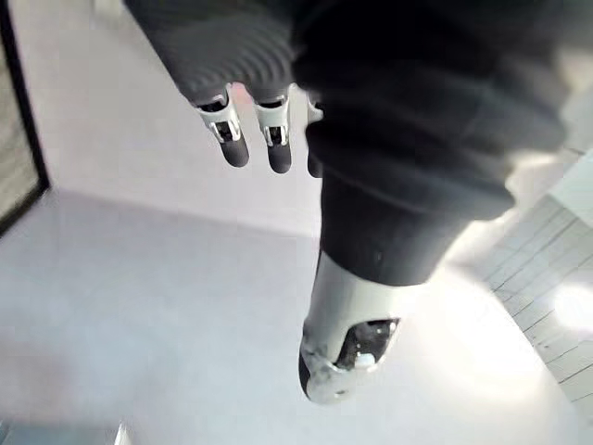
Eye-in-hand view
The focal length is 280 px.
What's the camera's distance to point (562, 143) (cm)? I'd say 8 cm.
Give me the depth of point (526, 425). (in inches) Somewhere near 42 in.
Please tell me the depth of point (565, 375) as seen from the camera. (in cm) I'd say 124 cm.
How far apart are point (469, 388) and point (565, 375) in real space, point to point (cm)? Close to 54 cm.
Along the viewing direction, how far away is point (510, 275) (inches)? That's 60 in.
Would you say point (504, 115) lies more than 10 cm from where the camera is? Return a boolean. false
